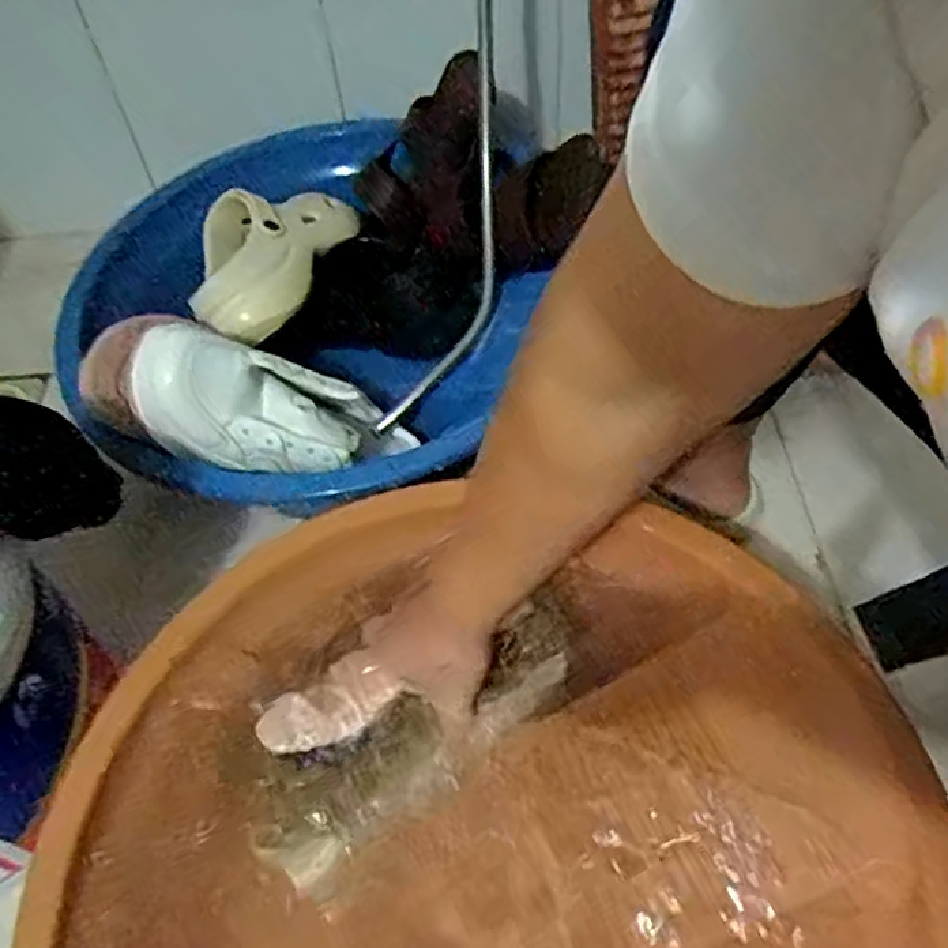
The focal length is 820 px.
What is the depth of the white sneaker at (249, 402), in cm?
64.9
